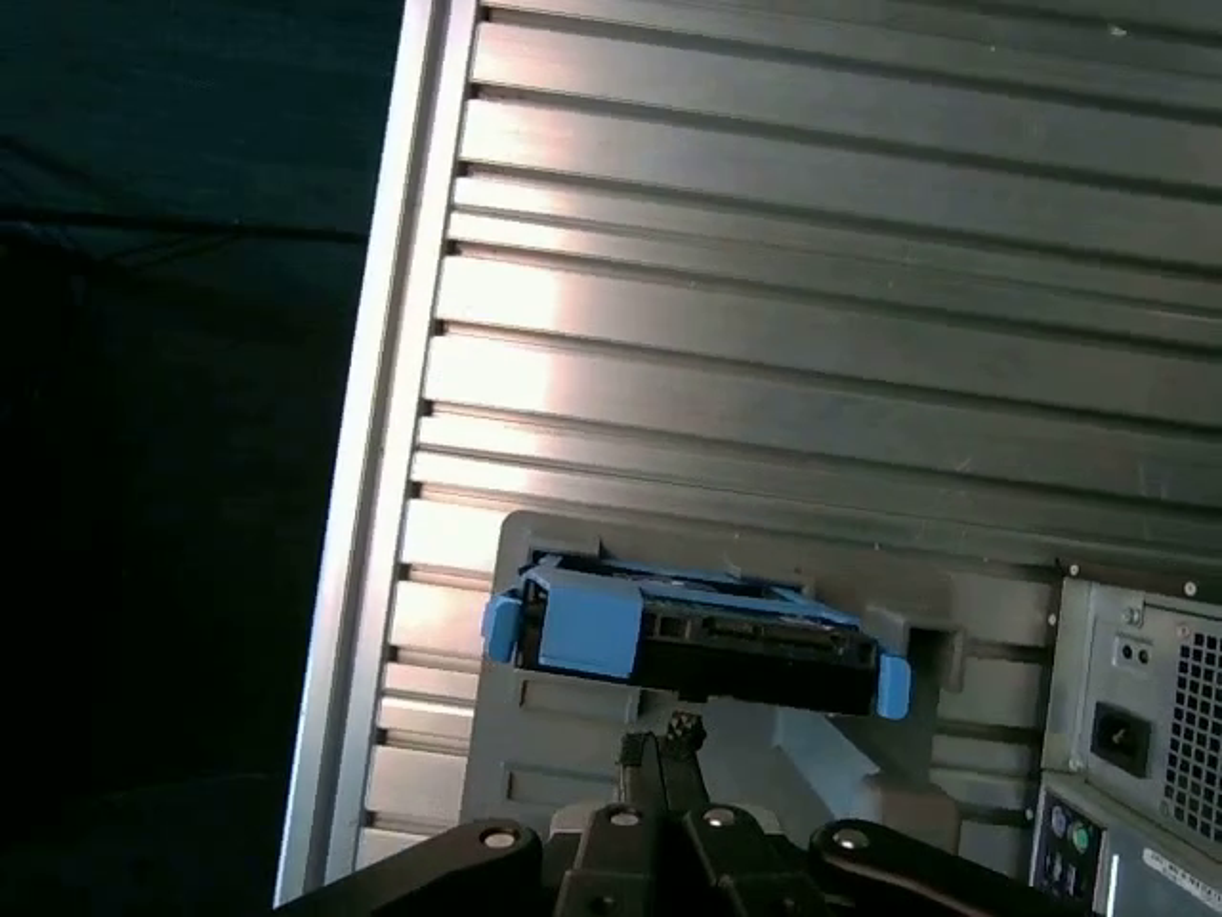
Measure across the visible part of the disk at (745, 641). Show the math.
Real size ≈ 11.2 cm
Opposite edges: (489, 603), (907, 666)
Size in the image = √((907 - 489)² + (666 - 603)²) = 423 px
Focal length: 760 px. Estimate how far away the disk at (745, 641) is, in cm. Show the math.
Distance = focal length · real size / size in the image = 760 · 11.2 / 423 = 20.1 cm
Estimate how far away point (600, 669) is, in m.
0.205
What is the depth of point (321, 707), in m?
0.358
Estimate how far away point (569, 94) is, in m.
0.370
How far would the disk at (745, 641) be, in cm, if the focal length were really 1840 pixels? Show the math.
Distance = focal length · real size / size in the image = 1840 · 11.2 / 423 = 48.7 cm
